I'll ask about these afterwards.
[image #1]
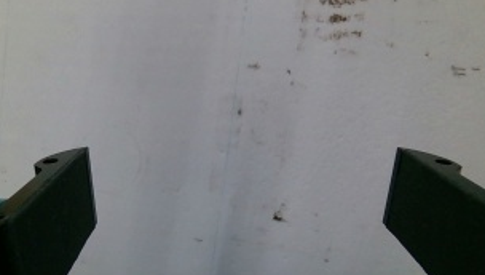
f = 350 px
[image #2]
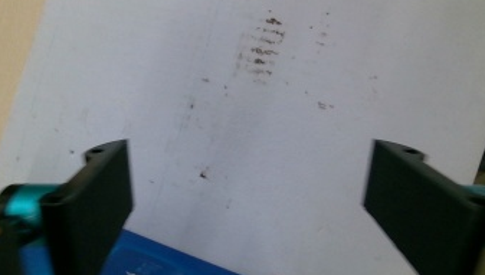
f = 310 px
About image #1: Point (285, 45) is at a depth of 23.6 cm.
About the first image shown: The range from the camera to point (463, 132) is 22.8 cm.
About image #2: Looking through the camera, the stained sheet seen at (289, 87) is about 33.5 cm away.
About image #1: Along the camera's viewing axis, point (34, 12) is 25.0 cm out.
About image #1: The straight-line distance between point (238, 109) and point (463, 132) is 14.0 cm.
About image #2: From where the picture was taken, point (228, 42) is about 34.2 cm away.
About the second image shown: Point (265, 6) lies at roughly 34.2 cm from the camera.
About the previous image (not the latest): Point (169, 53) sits 24.2 cm from the camera.
